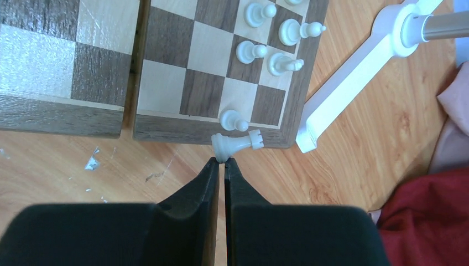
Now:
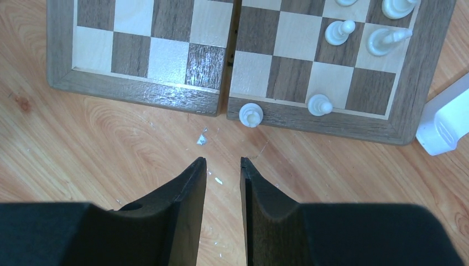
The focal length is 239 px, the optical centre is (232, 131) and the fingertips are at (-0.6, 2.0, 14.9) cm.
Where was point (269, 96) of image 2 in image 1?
[183, 112]
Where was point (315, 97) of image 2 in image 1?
[228, 112]
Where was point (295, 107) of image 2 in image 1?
[208, 123]
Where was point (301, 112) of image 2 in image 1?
[214, 127]
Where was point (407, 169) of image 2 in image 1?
[285, 164]
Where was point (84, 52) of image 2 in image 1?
out of view
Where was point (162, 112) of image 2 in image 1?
[23, 135]
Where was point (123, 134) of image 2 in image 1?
out of view
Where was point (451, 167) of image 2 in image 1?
[309, 157]
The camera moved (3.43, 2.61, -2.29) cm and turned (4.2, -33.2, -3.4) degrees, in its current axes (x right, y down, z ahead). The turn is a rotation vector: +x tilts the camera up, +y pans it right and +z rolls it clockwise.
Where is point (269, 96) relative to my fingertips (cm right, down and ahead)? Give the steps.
Same point in image 1: (183, 112)
Lens distortion: small
Corrected for the turn = (183, 112) rotated by (-4.2, 33.2, 3.4) degrees = (327, 131)
Shift in x = 327 - 269 = 58 px
Pixels from centre = 327 - 232 = 95 px
Depth = (focal length * move right - pixels from centre * move ahead) / shift = (239 * 3.43 - 95 * (-2.29)) / 58 = (819.77 - (-217.55)) / 58 = 1037.32 / 58 = 17.9 cm
Right of the camera = (x - centre x) * depth / focal length = (269 - 232) * 17.9 / 239 = 2.8 cm
Down from the camera = (y - centre y) * depth / focal length = (96 - 131) * 17.9 / 239 = -2.6 cm
Offset = (right, down, depth) - fingertips = (2.8, -2.6, 17.9) - (-0.6, 2.0, 14.9) = (3.4, -4.6, 3.0) cm
Between the fingers? no
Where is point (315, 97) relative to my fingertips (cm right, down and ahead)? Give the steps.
Same point in image 1: (228, 112)
Lens distortion: small
Corrected for the turn = (228, 112) rotated by (-4.2, 33.2, 3.4) degrees = (383, 133)
Shift in x = 383 - 315 = 68 px
Pixels from centre = 383 - 232 = 151 px
Depth = (focal length * move right - pixels from centre * move ahead) / shift = (239 * 3.43 - 151 * (-2.29)) / 68 = (819.77 - (-345.79)) / 68 = 1165.56 / 68 = 17.1 cm
Right of the camera = (x - centre x) * depth / focal length = (315 - 232) * 17.1 / 239 = 5.9 cm
Down from the camera = (y - centre y) * depth / focal length = (97 - 131) * 17.1 / 239 = -2.4 cm
Offset = (right, down, depth) - fingertips = (5.9, -2.4, 17.1) - (-0.6, 2.0, 14.9) = (6.5, -4.4, 2.2) cm
Between the fingers? no
